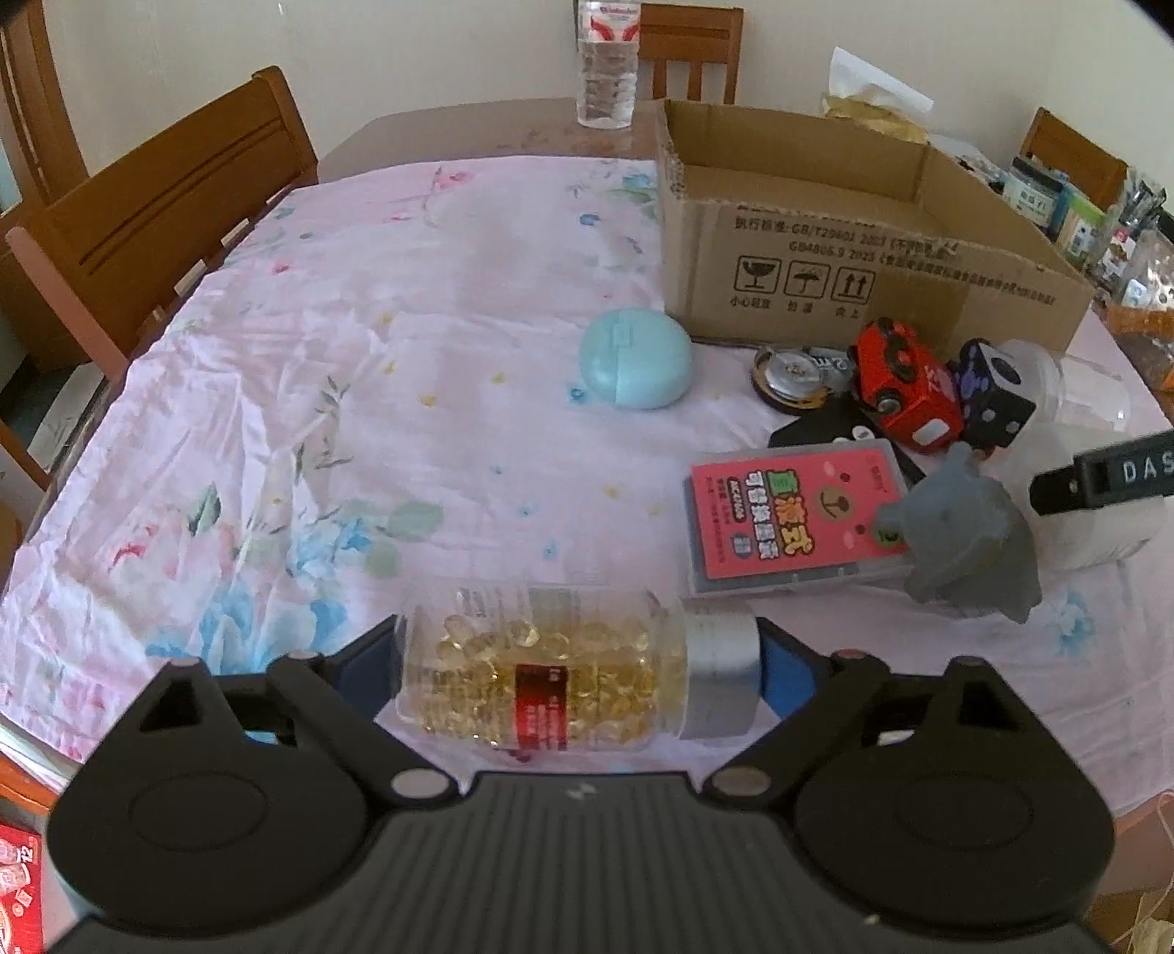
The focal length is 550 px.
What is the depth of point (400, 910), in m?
0.038
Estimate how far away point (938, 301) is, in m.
0.214
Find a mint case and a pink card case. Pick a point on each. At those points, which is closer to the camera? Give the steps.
Mint case: pixel (635, 358), depth ≈ 22.0 cm
Pink card case: pixel (797, 514), depth ≈ 17.9 cm
Depths: 17.9 < 22.0
Closer to the camera: pink card case
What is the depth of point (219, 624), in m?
0.167
